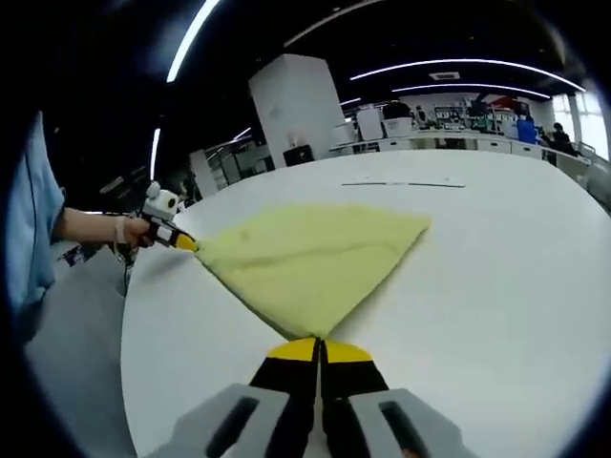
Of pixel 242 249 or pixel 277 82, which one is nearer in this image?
pixel 242 249

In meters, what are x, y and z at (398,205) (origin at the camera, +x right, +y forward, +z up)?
(0.131, 0.297, 0.062)

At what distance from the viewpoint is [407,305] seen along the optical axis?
13.6 centimetres

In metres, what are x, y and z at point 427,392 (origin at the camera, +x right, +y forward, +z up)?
(0.061, 0.076, -0.081)

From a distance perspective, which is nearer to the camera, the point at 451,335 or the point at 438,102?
the point at 451,335

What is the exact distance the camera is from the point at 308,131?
2547mm

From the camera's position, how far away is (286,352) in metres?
0.091

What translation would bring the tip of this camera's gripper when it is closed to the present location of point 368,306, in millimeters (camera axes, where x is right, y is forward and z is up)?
(29, 19, 7)

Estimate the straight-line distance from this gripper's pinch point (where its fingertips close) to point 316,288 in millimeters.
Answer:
45

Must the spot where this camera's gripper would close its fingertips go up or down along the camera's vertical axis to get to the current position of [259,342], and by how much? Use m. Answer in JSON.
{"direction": "down", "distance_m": 0.022}

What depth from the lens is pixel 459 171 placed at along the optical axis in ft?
1.265

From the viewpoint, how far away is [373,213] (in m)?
0.274

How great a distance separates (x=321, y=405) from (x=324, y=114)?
3.326 meters

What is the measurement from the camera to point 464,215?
0.714 feet

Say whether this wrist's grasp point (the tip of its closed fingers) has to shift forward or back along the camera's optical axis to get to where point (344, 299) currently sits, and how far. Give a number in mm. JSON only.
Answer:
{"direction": "forward", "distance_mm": 21}

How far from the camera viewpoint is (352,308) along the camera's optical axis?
0.138 meters

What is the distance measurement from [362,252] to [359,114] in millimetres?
2484

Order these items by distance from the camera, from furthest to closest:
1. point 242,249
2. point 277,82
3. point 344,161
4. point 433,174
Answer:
1. point 277,82
2. point 344,161
3. point 433,174
4. point 242,249

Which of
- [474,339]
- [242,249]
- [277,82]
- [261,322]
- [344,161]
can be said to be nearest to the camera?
[474,339]

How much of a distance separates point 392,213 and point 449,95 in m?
6.682

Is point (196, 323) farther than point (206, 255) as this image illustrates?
No

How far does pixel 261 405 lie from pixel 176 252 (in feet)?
1.670

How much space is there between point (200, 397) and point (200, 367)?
3.0 cm

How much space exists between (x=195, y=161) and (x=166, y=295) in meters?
6.304

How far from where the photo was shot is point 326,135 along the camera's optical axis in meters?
2.752

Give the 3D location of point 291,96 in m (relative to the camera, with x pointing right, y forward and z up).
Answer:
(-0.357, 2.338, 2.152)

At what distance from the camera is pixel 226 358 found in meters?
0.132
